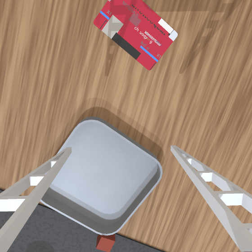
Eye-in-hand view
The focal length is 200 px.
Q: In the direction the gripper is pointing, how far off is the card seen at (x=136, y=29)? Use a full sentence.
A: Along the tool axis, the card seen at (x=136, y=29) sits beyond the tool tip by 9.5 centimeters.
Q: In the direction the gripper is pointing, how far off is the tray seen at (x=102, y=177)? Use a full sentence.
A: Along the tool axis, the tray seen at (x=102, y=177) sits beyond the tool tip by 9.3 centimeters.
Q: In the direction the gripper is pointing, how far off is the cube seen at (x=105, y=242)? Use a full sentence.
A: Along the tool axis, the cube seen at (x=105, y=242) sits beyond the tool tip by 7.4 centimeters.
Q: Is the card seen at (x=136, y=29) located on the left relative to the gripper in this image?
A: no
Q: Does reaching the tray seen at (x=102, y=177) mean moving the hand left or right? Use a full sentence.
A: Relative to the end effector, the tray seen at (x=102, y=177) falls on the left.
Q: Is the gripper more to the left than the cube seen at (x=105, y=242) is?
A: no
